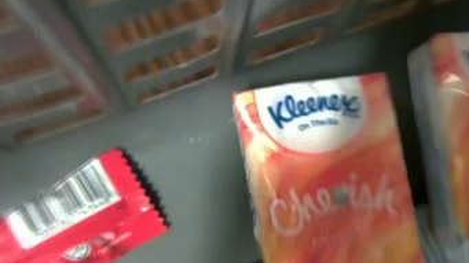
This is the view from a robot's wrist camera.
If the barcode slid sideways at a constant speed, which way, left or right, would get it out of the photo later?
right
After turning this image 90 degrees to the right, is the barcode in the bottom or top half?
top
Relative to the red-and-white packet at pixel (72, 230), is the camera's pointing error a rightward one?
yes
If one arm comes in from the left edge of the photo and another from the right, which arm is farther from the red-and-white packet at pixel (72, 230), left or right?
right
